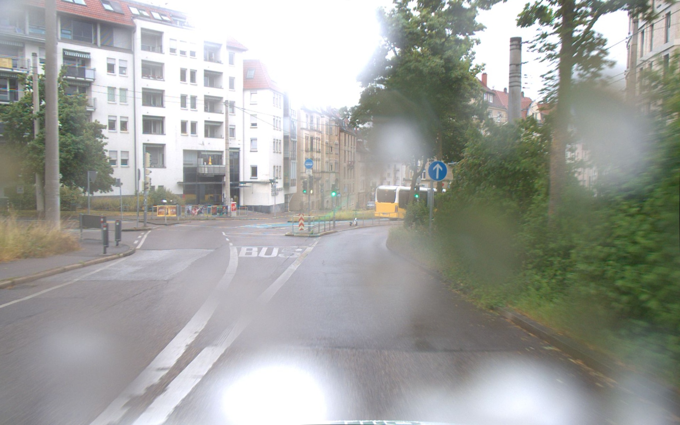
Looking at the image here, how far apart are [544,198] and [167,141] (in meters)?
57.3

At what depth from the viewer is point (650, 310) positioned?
18.4 feet

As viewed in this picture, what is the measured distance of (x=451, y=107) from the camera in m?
18.7

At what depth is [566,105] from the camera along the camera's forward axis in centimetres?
898

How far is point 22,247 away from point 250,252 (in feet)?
23.1

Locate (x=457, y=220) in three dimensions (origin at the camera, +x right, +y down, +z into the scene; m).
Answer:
(2.69, 0.26, 13.82)

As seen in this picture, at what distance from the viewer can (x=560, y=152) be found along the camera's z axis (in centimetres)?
914

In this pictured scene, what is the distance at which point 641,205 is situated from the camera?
5.83 m

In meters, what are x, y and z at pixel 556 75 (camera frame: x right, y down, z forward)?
(3.28, -1.99, 8.90)

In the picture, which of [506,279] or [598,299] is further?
[506,279]

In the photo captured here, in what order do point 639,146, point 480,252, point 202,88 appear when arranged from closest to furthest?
1. point 639,146
2. point 480,252
3. point 202,88

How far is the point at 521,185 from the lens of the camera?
1063 centimetres

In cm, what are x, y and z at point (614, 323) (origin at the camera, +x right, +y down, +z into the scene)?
(323, 131, 688)

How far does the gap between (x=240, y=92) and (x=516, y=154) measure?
62.7m

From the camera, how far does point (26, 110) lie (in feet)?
144

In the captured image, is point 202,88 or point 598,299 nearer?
point 598,299

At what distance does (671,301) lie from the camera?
5338 millimetres

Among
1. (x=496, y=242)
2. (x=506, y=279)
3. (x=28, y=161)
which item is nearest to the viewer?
(x=506, y=279)

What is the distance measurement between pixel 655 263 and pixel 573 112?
4.27m

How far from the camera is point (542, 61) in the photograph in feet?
28.7

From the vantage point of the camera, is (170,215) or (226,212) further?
(226,212)

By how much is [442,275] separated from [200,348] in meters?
7.77

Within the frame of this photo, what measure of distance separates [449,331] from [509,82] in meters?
13.9
